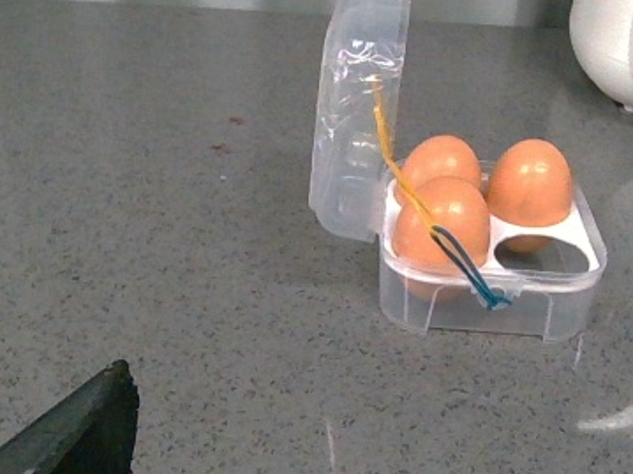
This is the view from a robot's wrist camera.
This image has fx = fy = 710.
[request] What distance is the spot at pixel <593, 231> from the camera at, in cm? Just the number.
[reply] 32.1
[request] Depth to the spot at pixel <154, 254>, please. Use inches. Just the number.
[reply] 14.3
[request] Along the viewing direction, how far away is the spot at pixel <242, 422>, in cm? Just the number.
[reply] 27.0
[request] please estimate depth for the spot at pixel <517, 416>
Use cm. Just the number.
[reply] 27.3
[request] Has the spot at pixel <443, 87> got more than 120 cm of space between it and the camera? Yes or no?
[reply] No.
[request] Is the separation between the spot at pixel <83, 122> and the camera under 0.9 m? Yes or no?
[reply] Yes.
